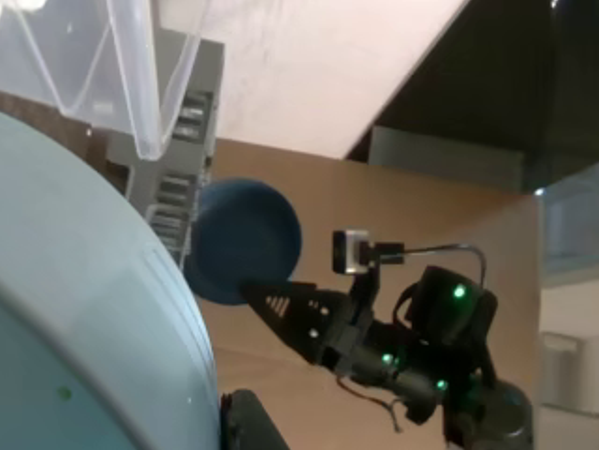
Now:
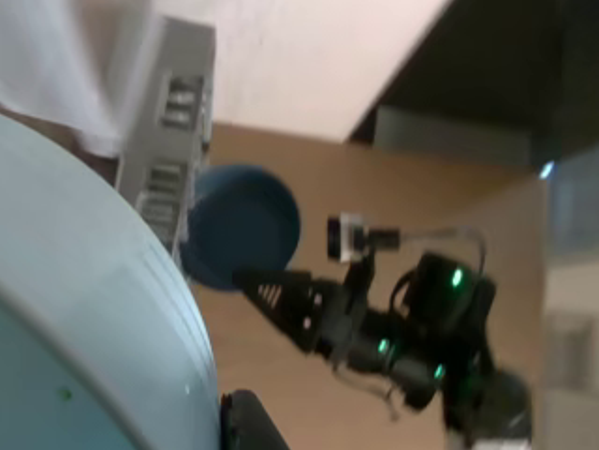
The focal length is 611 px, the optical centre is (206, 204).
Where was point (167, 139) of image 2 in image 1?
[177, 152]
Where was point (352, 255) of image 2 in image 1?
[358, 268]
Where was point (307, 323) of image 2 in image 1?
[314, 333]
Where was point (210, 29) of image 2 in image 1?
[221, 45]
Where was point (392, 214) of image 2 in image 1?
[390, 231]
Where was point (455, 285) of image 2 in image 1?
[457, 300]
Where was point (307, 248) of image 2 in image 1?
[310, 262]
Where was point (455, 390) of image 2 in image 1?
[457, 403]
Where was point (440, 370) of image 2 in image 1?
[443, 382]
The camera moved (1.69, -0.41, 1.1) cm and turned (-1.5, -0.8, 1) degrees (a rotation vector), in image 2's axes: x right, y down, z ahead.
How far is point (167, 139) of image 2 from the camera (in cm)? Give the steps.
Same point in image 1: (177, 152)
Lens distortion: small
With the camera's turn undone = (177, 152) rotated by (1.5, 0.8, -1) degrees = (184, 136)
Disparity in x = 184 - 167 = 17 px
Pixels from centre = 184 - 206 = -22 px
Depth = (focal length * move right - pixels from centre * move ahead) / disparity = (611 * 1.69 - (-22) * 1.1) / 17 = (1032.59 - (-24.2)) / 17 = 1056.79 / 17 = 62.2 cm
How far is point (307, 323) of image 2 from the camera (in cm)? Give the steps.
Same point in image 1: (314, 333)
Lens distortion: small
With the camera's turn undone = (314, 333) rotated by (1.5, 0.8, -1) degrees = (324, 315)
Disparity in x = 324 - 307 = 17 px
Pixels from centre = 324 - 206 = 118 px
Depth = (focal length * move right - pixels from centre * move ahead) / disparity = (611 * 1.69 - 118 * 1.1) / 17 = (1032.59 - 129.8) / 17 = 902.79 / 17 = 53.1 cm
